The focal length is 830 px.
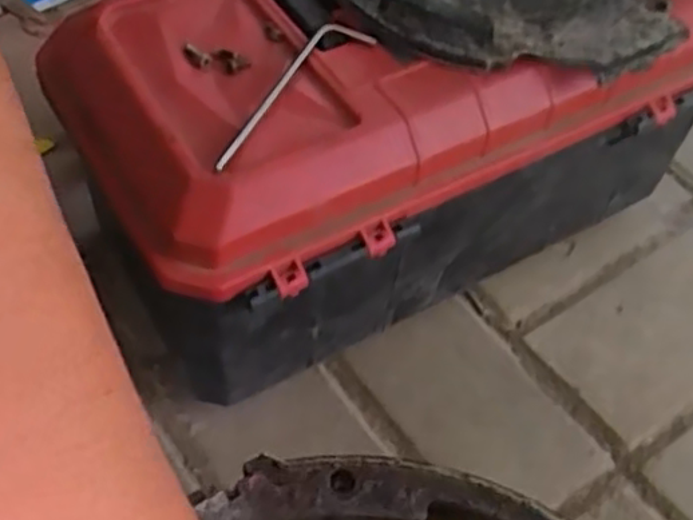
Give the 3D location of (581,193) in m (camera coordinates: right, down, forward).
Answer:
(0.138, -0.040, 0.492)

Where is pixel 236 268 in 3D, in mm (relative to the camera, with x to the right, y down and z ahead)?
(-46, 3, 344)

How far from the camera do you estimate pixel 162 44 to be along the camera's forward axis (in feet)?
1.300

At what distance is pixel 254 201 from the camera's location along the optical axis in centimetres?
34.5

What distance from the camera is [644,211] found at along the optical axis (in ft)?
1.888

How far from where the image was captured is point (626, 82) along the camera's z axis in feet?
1.434

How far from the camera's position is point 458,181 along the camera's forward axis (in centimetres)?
39.5

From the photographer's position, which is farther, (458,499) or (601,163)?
(601,163)

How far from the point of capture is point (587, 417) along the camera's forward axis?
0.487 m

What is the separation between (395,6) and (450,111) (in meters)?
0.061

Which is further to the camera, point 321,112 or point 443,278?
point 443,278

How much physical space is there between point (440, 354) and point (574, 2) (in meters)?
0.213

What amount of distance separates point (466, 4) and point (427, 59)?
0.150 feet

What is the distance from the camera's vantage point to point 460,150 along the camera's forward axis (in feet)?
1.280

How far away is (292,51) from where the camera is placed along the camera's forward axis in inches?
15.71

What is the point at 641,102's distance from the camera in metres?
0.441

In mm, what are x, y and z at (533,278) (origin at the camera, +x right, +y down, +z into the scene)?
(121, 12, 546)

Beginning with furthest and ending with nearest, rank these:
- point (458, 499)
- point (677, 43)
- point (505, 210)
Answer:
point (505, 210), point (677, 43), point (458, 499)

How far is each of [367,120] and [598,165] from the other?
170mm

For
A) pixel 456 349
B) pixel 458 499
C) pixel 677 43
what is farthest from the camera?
pixel 456 349

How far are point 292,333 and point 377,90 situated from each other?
0.132 meters

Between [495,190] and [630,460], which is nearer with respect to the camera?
[495,190]

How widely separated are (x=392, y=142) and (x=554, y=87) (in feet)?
0.309
